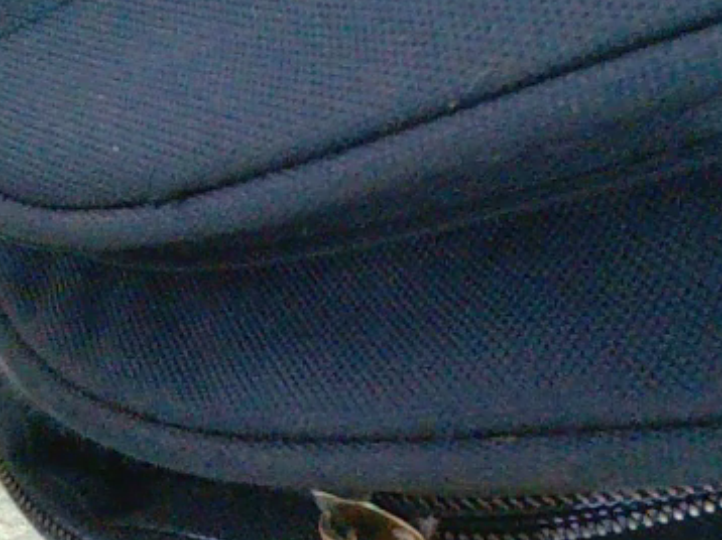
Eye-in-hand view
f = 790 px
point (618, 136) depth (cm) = 7.9
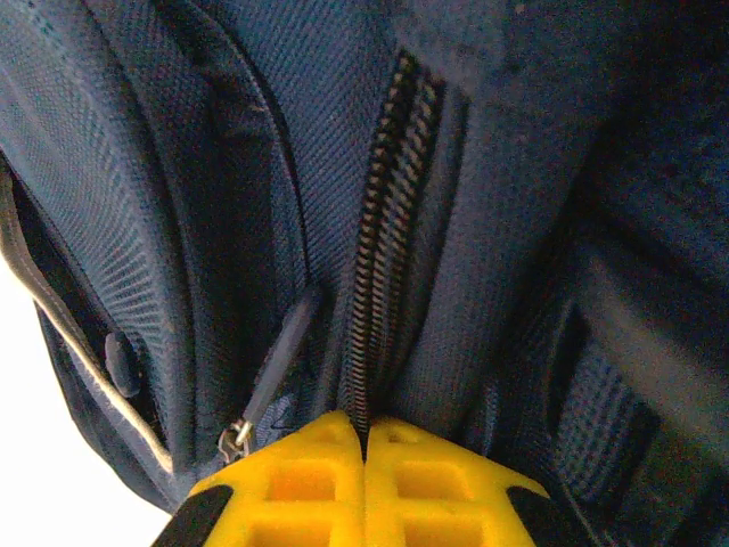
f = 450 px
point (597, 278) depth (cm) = 5.6
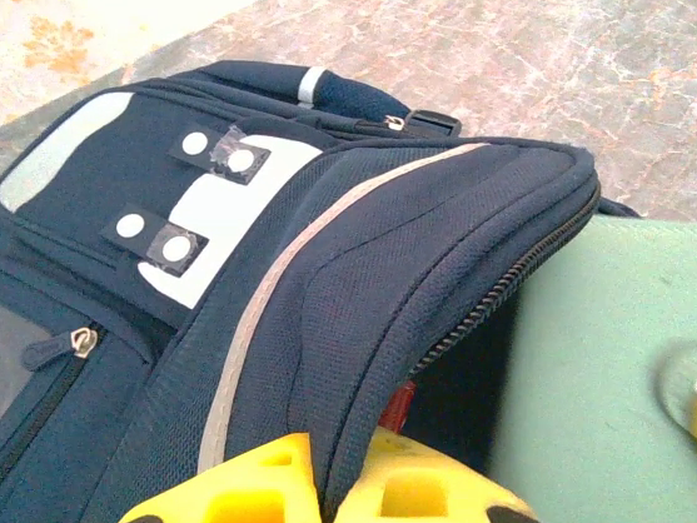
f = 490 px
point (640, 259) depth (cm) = 14.4
